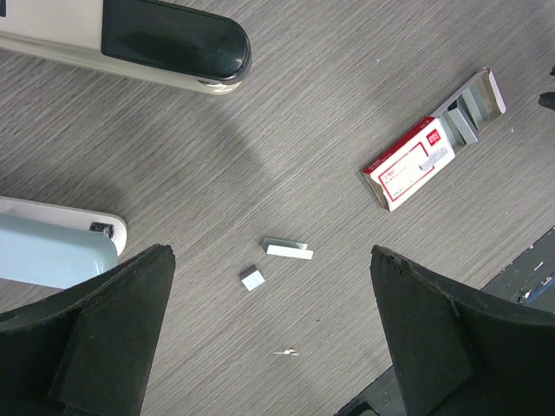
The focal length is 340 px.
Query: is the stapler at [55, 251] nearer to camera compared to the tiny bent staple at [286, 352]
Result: Yes
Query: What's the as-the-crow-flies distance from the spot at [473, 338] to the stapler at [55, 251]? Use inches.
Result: Roughly 7.0 inches
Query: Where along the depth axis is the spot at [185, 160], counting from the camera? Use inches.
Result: Roughly 8.6 inches
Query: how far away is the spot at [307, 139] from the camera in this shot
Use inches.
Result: Roughly 9.4 inches
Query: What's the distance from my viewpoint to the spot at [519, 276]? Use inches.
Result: Roughly 13.8 inches
